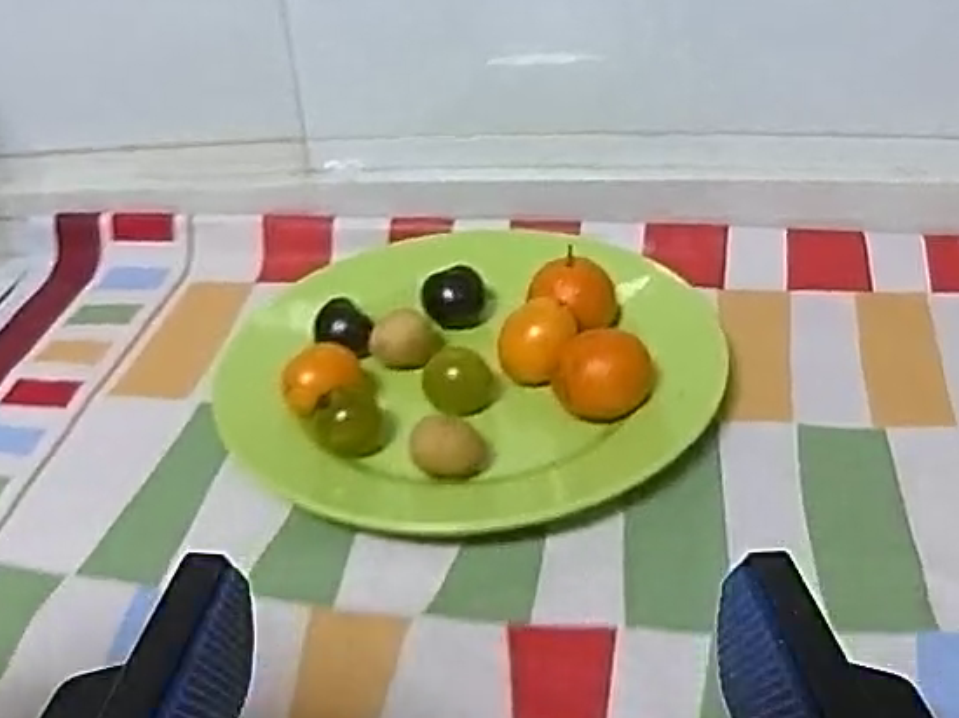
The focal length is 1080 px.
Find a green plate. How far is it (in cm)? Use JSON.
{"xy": [551, 462], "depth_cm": 41.3}
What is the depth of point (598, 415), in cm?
42.3
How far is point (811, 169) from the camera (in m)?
0.536
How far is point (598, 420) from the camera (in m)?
0.425
